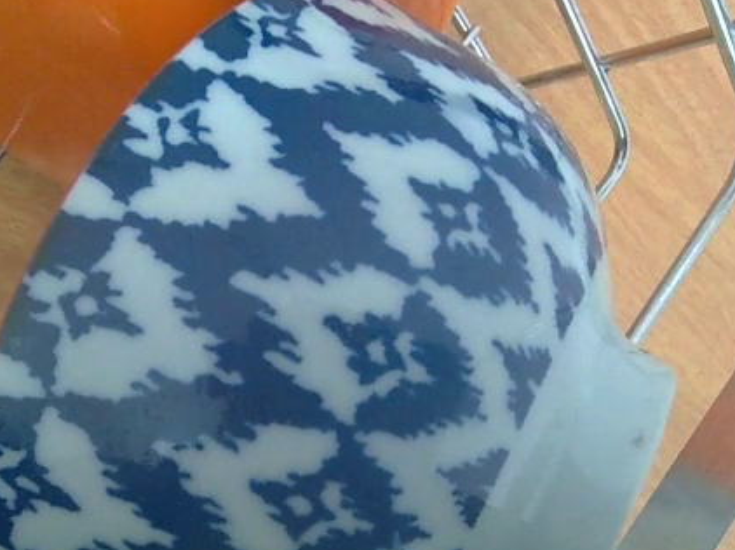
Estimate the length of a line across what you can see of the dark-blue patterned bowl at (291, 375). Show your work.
Physical size ≈ 6.7 cm
Opposite edges: (36, 255), (616, 539)
Size in pixels = √((616 - 36)² + (539 - 255)²) = 646 px
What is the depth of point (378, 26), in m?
0.08
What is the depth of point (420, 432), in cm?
6.2
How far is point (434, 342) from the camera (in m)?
0.06
